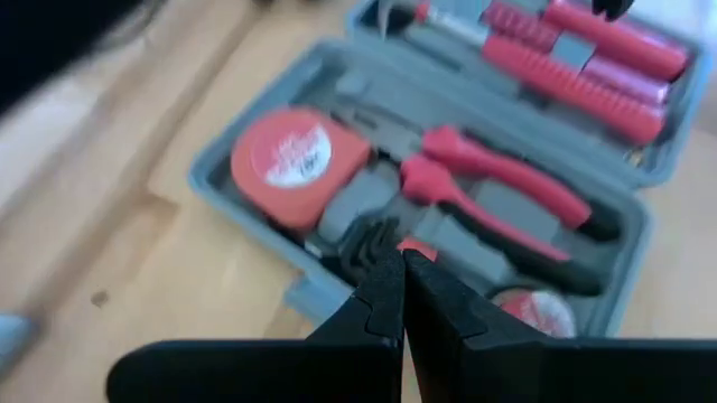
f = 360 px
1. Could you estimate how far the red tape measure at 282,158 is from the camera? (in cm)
about 18.3 centimetres
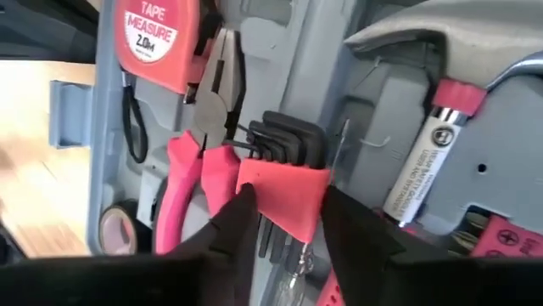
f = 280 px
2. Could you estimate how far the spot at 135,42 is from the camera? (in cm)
about 13.8 centimetres
